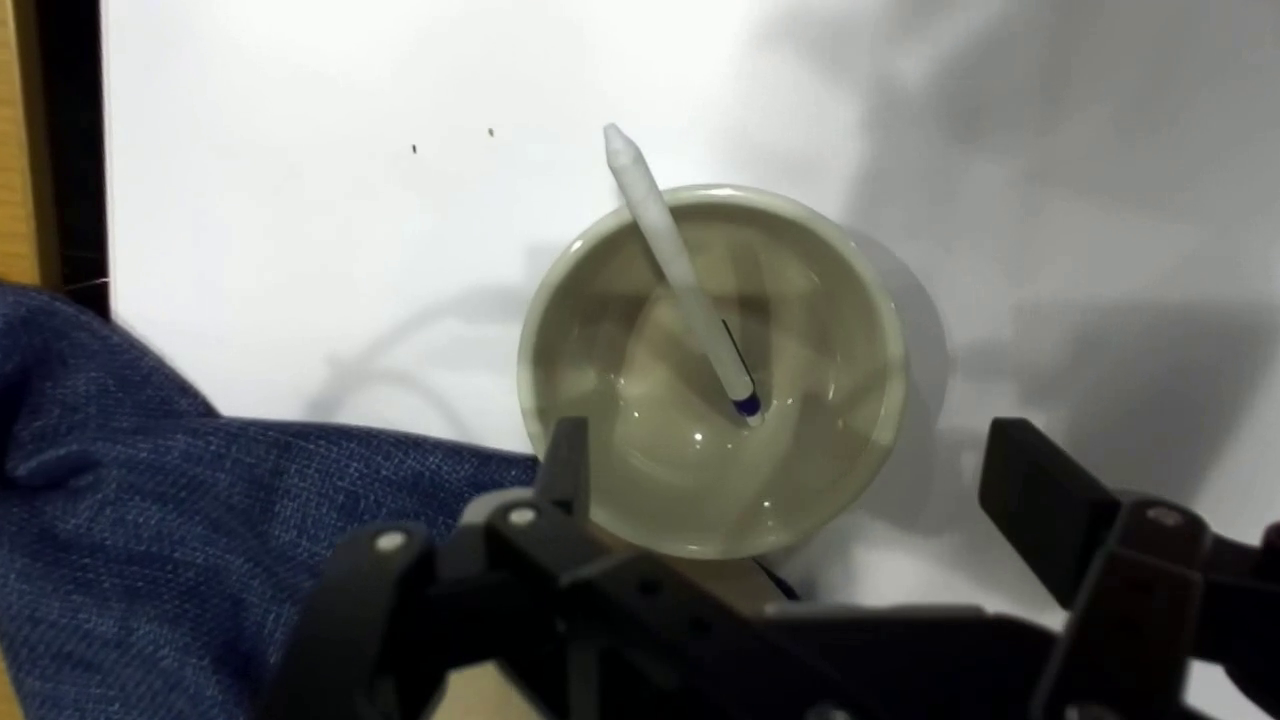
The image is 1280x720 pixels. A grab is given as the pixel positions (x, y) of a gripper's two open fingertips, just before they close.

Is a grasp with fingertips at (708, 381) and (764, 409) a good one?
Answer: No

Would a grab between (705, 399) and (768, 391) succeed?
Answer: Yes

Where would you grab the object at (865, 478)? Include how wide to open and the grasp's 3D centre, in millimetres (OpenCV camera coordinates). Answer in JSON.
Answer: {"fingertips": [[675, 359], [774, 348]], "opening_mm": 38, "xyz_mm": [30, -3, 281]}

